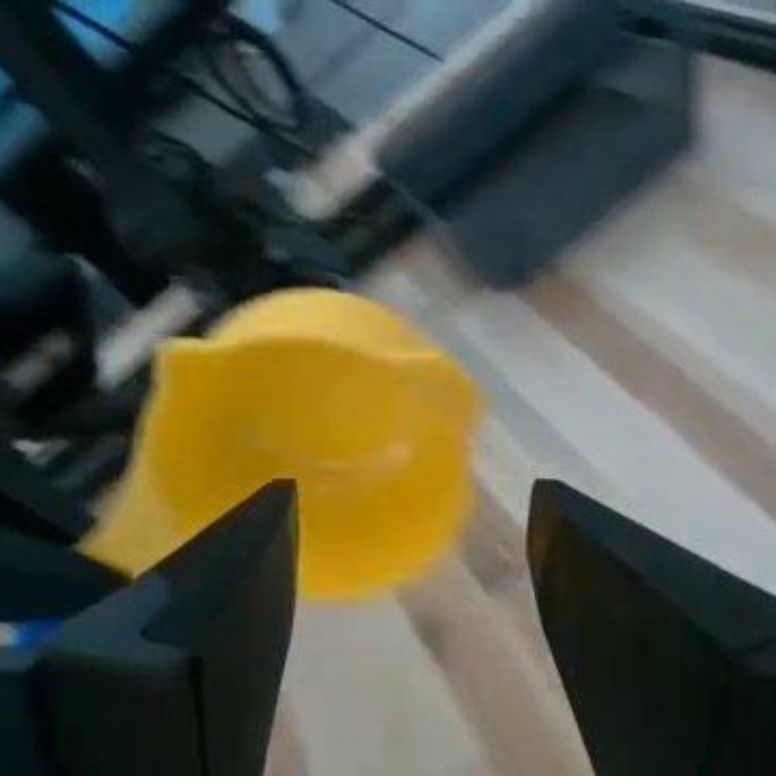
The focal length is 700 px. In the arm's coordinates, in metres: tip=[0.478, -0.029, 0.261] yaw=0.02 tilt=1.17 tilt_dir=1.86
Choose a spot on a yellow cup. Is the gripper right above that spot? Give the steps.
Yellow cup: pixel (313, 397)
Going straight down, the gripper lands: below the image
Gap right in the image ≈ -0.024 m
Gap up in the image ≈ 0.038 m
Image right, in the arm's axes = (cos(yaw), sin(yaw)) = (cos(0.02), sin(0.02)) = (1.000, 0.020)
Image up, in the arm's axes = (-sin(yaw), cos(yaw)) = (-0.020, 1.000)
Move = gap right * image right + gap up * image up = -0.024 * (1.000, 0.020) + 0.038 * (-0.020, 1.000) = (-0.025, 0.038) m
Target = tip + move = (0.478, -0.029) + (-0.025, 0.038) = (0.453, 0.009) m
Length of the move = sqrt((-0.025)^2 + 0.038^2) = 0.045 m
Lined up (within 0.02 m)? 0.045 >= 0.02, so no
